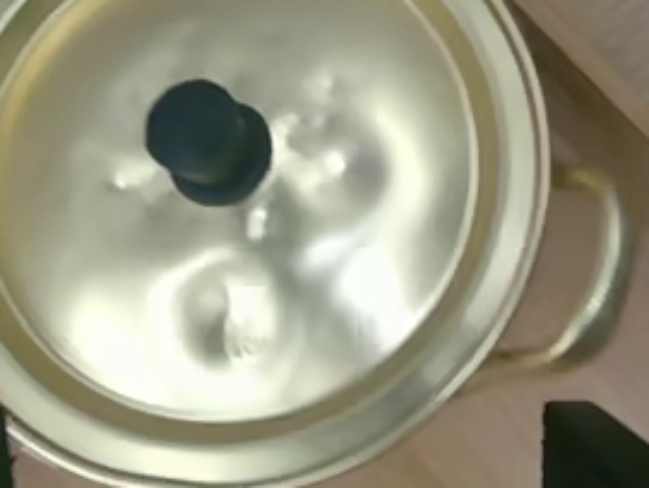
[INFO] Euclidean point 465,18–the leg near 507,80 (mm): not in this picture
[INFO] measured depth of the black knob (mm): 217
